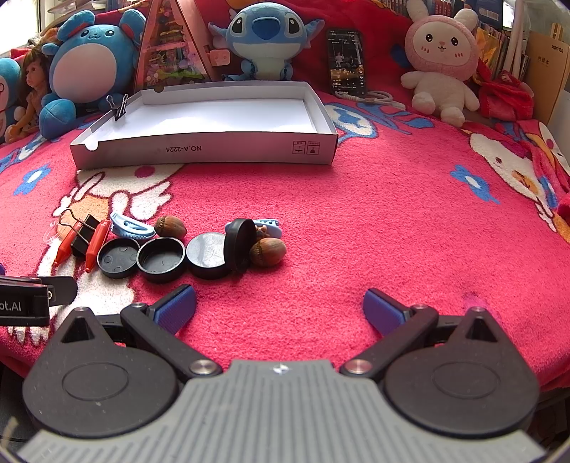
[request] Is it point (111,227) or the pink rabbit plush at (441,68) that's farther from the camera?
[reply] pink rabbit plush at (441,68)
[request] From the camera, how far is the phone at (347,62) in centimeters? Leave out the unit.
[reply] 46.5
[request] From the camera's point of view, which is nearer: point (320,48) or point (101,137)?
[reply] point (101,137)
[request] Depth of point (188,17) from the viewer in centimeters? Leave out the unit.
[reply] 35.3
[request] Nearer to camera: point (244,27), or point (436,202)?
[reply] point (436,202)
